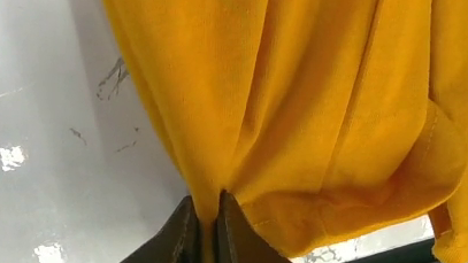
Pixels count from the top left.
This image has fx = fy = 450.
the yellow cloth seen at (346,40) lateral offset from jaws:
right 40 millimetres
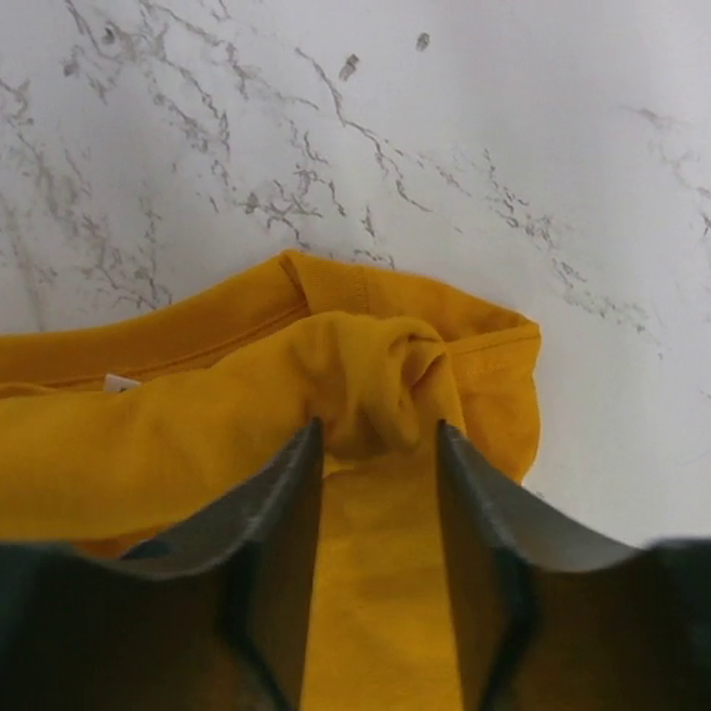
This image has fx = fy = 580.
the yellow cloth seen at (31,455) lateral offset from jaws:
left 87 millimetres
